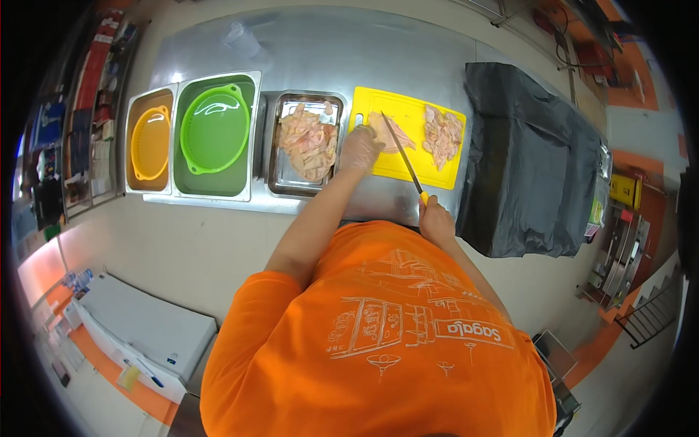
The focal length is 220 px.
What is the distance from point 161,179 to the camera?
0.448 metres

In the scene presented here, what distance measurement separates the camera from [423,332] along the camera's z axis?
0.698 ft

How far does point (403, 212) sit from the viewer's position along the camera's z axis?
2.269 ft

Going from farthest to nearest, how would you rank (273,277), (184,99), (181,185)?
(181,185)
(184,99)
(273,277)

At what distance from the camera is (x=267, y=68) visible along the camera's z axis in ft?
1.705

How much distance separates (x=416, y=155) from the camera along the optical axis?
1.964 feet

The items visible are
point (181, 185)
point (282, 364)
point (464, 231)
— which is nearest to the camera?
point (282, 364)

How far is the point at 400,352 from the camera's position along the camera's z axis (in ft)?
0.620

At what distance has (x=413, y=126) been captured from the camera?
57.3cm

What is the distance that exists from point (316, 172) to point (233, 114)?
27.8 cm

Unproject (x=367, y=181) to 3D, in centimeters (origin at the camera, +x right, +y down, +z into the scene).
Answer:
(4.0, -11.8, 64.6)

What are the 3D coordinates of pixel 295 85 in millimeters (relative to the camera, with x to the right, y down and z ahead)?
(-165, -386, 530)

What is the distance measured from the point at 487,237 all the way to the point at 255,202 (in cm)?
69.4

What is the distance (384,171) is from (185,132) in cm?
58.7

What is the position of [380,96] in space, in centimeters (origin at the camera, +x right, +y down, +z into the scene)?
(7.6, -34.7, 54.8)

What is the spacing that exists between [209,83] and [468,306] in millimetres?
706

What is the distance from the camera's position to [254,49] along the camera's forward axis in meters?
0.458

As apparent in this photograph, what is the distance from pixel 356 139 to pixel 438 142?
0.808ft

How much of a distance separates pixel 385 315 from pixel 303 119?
519 millimetres

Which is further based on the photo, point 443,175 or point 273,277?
point 443,175

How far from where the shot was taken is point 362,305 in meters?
0.239

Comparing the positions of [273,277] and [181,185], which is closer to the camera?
[273,277]
